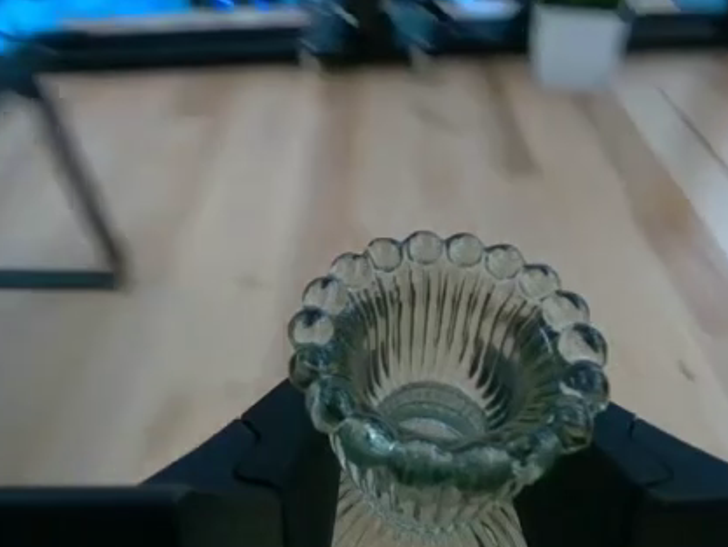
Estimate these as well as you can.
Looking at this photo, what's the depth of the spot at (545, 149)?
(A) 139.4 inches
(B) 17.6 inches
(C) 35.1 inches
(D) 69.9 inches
B
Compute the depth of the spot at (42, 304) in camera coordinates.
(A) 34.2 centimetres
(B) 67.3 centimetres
A
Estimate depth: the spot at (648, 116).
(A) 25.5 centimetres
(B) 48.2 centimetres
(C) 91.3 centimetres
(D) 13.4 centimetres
B
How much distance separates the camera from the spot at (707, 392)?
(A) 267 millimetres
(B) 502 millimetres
A
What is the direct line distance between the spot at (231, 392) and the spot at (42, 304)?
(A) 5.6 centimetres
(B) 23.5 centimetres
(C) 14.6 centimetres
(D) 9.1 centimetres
C
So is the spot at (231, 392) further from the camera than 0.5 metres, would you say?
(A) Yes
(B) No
B
